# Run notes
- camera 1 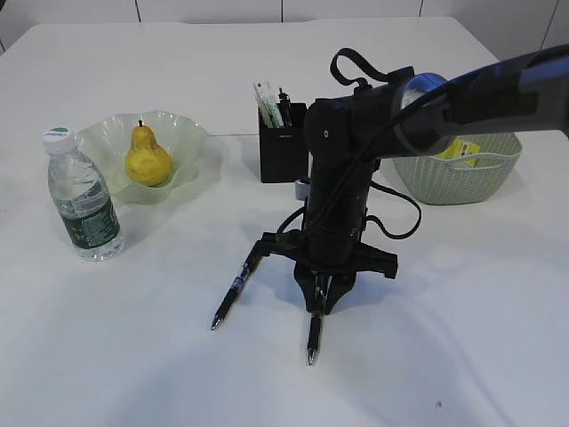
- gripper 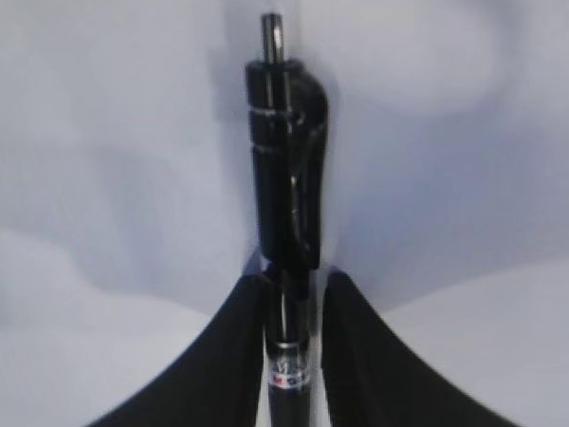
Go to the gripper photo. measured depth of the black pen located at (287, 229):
10.2 cm
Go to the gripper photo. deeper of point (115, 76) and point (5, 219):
point (5, 219)
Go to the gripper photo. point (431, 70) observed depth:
9.1 cm
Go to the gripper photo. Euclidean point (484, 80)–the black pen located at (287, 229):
5.0 cm
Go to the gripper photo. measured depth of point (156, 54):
9.4 cm
